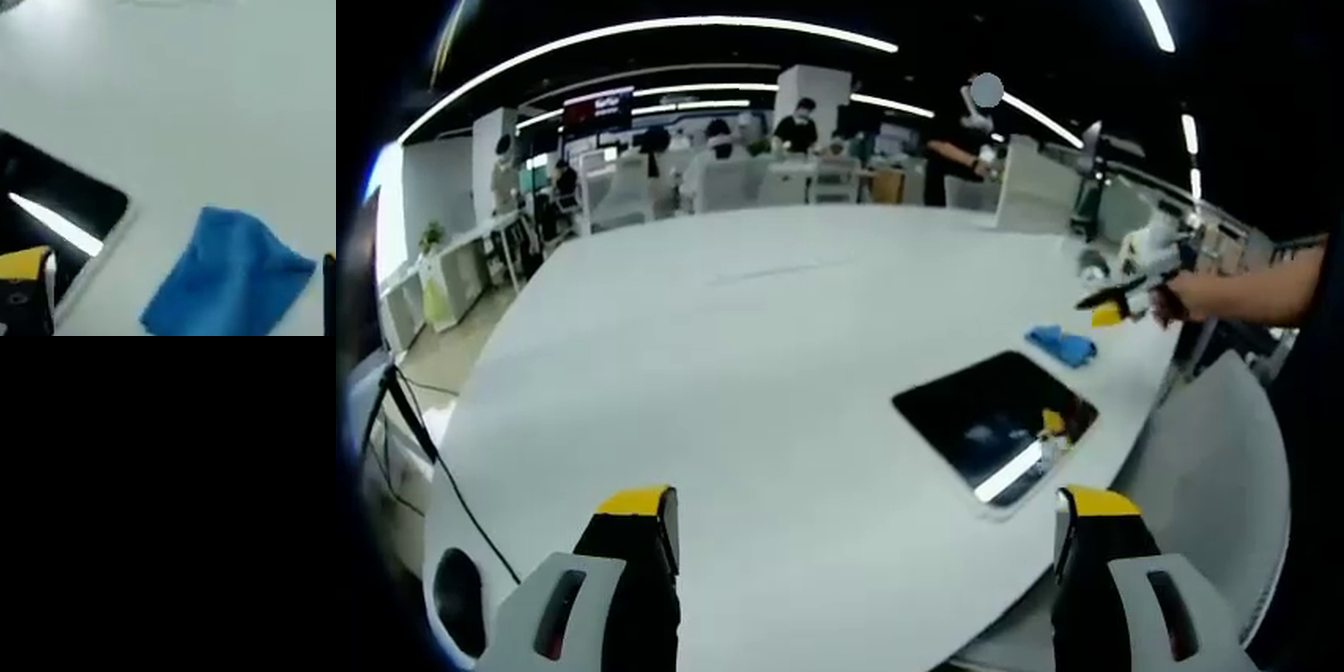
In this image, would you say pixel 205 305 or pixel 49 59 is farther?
pixel 49 59

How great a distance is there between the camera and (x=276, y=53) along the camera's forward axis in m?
0.336

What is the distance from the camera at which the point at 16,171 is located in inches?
11.07

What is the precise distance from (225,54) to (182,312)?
0.295 metres

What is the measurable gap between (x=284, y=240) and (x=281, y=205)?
2.9 cm

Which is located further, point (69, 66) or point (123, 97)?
point (69, 66)

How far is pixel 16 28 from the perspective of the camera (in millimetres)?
621

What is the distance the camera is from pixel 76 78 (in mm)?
384

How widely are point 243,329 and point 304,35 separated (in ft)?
1.180

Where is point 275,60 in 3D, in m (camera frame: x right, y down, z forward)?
(0.125, -0.122, 0.326)

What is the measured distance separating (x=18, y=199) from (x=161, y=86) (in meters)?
0.192

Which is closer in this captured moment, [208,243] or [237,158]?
[208,243]

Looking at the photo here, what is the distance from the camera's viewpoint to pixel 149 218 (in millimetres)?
225

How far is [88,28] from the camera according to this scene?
1.632ft

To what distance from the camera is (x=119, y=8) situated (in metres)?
0.542

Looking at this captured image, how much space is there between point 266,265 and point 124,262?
94mm

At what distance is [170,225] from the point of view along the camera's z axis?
0.219m

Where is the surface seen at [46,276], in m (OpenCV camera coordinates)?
(-0.042, 0.039, 0.098)

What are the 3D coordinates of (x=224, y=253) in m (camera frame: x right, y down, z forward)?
(0.034, 0.054, 0.184)

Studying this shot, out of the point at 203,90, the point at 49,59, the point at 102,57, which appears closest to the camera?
the point at 203,90

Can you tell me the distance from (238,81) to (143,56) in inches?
5.56

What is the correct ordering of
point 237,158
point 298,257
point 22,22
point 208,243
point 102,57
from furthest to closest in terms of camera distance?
point 22,22 → point 102,57 → point 237,158 → point 208,243 → point 298,257

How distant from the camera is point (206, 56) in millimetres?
358
